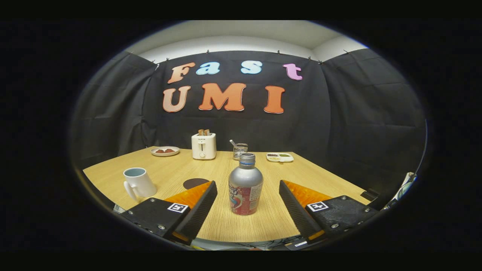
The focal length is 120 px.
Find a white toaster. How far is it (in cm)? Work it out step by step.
Position in the image: (203, 146)
Edges: (192, 147), (216, 145)
Size in the image = √((216 − 192)² + (147 − 145)²) = 24 px
Physical size ≈ 13.2 cm
Depth = focal length × physical size / size in the image = 120 × 13.2 / 24 = 66.0 cm
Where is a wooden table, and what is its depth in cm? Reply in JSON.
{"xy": [271, 222], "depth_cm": 19.4}
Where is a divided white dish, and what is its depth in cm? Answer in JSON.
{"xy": [279, 157], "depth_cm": 67.3}
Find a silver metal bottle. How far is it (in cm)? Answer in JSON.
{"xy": [245, 185], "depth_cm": 20.1}
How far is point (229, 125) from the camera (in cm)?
90.7
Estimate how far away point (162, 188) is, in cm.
29.5
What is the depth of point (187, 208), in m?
0.071
